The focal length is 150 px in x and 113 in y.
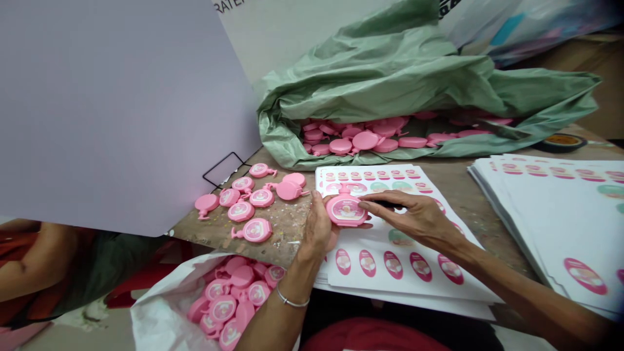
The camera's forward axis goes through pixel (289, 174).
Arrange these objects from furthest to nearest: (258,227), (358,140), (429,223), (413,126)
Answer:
1. (413,126)
2. (358,140)
3. (258,227)
4. (429,223)

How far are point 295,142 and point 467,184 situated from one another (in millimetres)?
449

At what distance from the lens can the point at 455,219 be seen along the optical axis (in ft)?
0.944

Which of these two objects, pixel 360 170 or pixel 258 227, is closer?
pixel 258 227

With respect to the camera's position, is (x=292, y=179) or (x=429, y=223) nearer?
(x=429, y=223)

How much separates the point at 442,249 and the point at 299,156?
1.211 feet

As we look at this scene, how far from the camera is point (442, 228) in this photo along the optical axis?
177 mm

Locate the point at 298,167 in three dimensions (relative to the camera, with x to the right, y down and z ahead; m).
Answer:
(0.026, -0.028, 0.461)

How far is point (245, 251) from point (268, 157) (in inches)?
15.57

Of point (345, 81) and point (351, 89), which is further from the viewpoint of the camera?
point (345, 81)

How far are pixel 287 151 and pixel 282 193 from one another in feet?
0.558

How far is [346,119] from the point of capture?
411mm

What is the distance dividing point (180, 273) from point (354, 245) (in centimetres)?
45.8

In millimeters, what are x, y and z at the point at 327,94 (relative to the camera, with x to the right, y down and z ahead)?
(91, -262, 373)

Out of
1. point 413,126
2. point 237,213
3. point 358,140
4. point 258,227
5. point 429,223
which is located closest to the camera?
point 429,223

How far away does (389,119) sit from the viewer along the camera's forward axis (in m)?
0.513

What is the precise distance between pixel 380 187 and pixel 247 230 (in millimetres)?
344

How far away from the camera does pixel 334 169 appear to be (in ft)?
1.430

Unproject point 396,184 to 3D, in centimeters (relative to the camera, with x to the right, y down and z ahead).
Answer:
(25.8, 3.2, 36.7)

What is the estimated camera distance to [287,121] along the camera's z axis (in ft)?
1.691

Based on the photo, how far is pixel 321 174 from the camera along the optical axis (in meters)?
0.429

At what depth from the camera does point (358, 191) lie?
37.2 centimetres

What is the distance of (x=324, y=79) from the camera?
38.5cm
